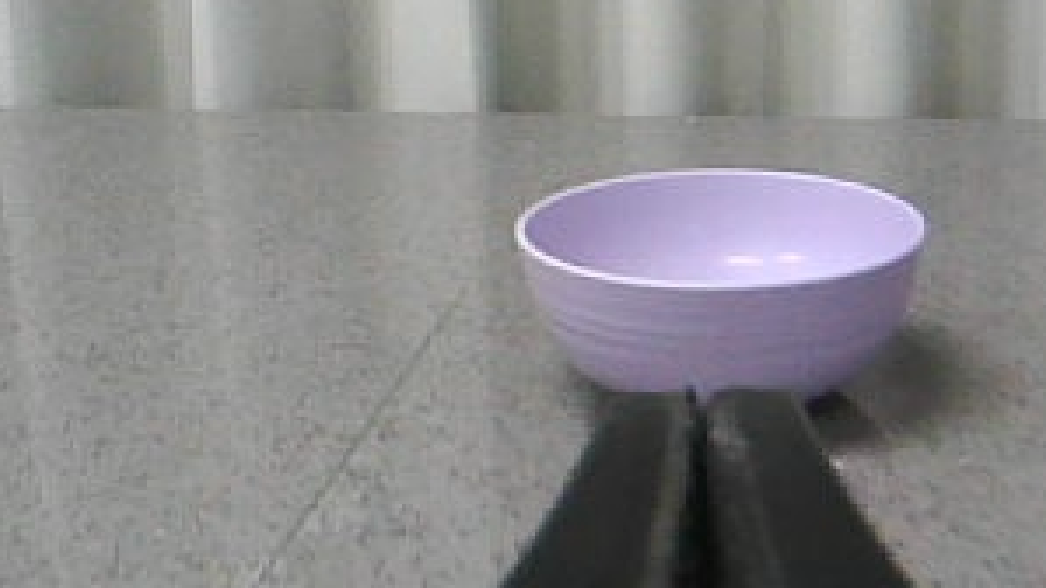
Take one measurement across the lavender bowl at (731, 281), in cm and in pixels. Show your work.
Real size ~ 11.6 cm
Edge pixels: (529, 281), (911, 281)
Apparent size = 911 - 529 = 382 px
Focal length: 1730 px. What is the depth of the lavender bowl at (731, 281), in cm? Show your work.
Distance = focal length * real size / apparent size = 1730 * 11.6 / 382 = 52.5 cm
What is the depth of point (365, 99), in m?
1.035
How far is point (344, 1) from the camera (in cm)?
103.6
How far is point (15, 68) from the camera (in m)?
1.019
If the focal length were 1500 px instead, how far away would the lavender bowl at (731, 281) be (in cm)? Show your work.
Distance = focal length * real size / apparent size = 1500 * 11.6 / 382 = 45.5 cm
